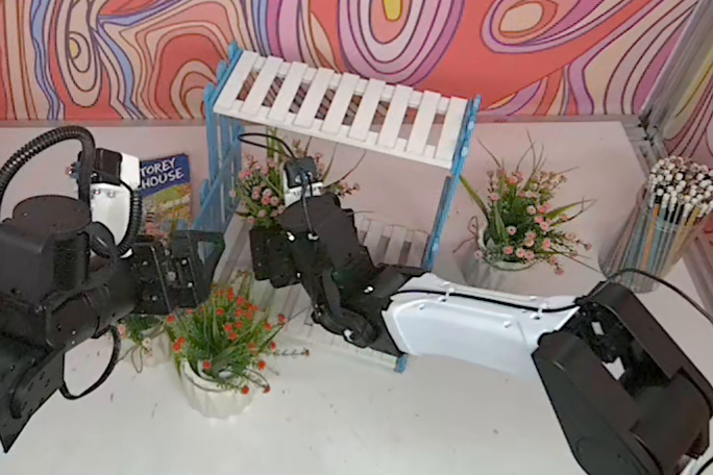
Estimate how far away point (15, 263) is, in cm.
53.2
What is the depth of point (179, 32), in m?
1.141
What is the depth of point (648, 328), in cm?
54.6
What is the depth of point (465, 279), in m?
1.037
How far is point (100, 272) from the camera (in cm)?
62.2
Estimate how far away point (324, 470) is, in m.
0.889
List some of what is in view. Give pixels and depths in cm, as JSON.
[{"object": "pencil holder cup with pencils", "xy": [671, 198], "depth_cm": 90.3}]
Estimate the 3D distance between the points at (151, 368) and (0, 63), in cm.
54.6
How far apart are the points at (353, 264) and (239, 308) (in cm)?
15.2
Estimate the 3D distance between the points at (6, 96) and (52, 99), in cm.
7.1
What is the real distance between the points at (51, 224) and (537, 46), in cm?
88.8
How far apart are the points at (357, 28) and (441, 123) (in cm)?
35.0
